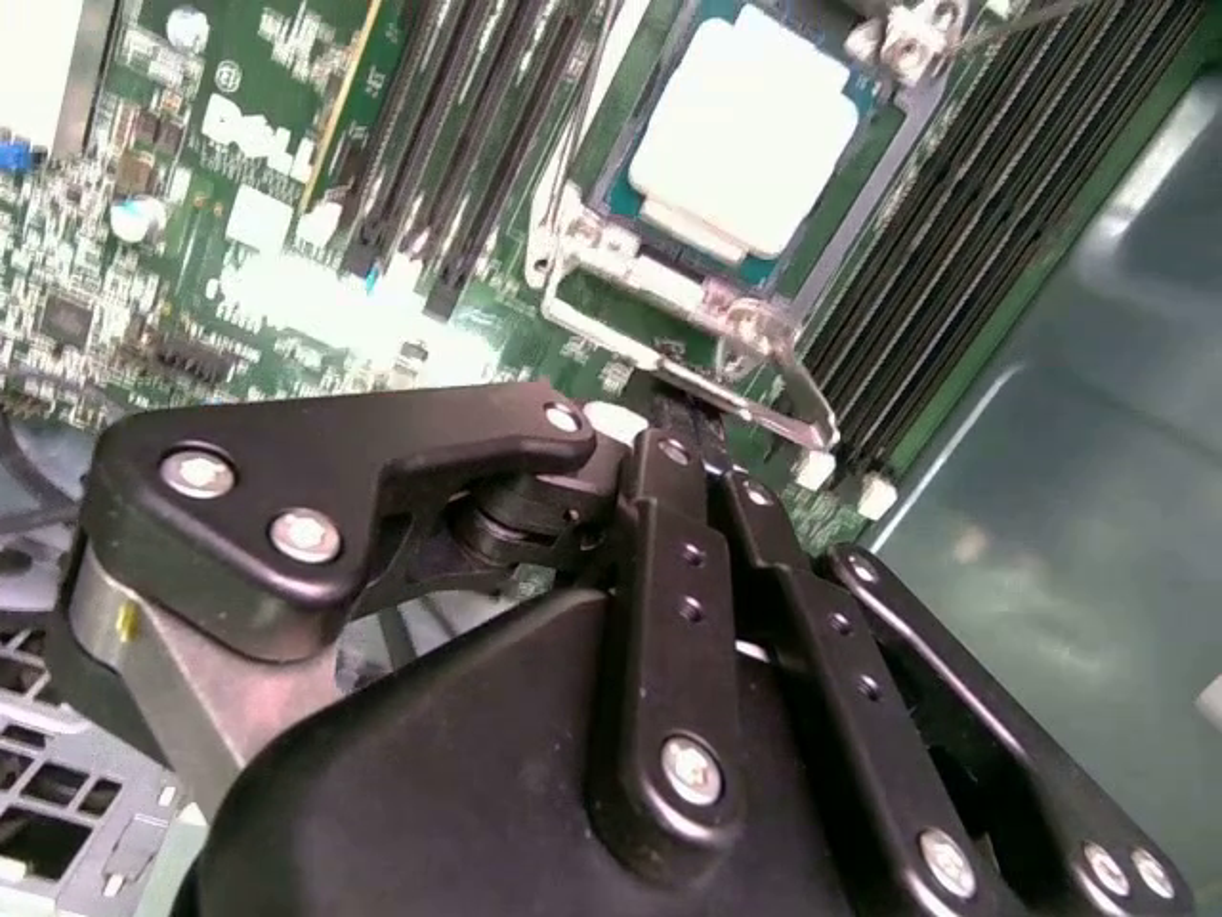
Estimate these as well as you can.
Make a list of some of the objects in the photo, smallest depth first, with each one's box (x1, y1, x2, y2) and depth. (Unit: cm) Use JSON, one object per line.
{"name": "black memory slot", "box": [342, 0, 445, 225], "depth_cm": 16.9}
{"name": "black memory slot", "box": [344, 0, 493, 275], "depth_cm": 17.3}
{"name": "green computer motherboard", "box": [0, 0, 1218, 548], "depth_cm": 18.1}
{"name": "black memory slot", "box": [403, 0, 548, 264], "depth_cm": 18.1}
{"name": "black memory slot", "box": [829, 4, 1119, 416], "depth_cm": 18.2}
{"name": "black memory slot", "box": [424, 15, 582, 319], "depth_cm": 18.3}
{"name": "black memory slot", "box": [861, 8, 1199, 462], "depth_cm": 21.0}

